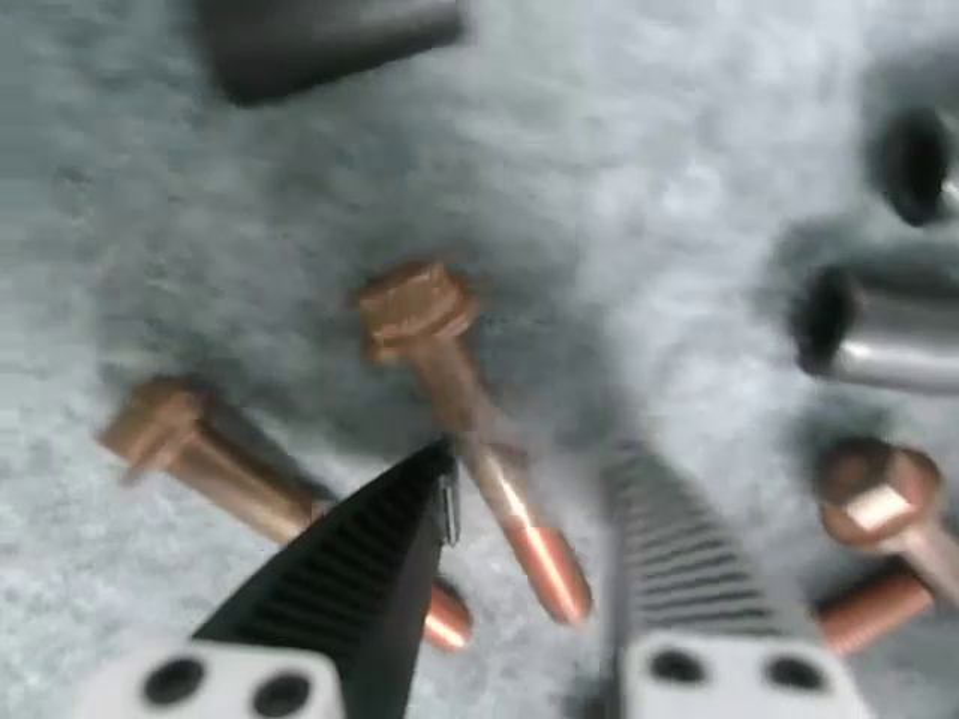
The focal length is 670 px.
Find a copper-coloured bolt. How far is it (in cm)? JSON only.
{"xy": [884, 498], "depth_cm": 11.5}
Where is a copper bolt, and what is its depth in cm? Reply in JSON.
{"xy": [158, 433], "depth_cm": 10.7}
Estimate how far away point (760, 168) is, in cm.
9.9
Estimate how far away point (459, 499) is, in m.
0.12
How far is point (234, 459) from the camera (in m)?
0.11
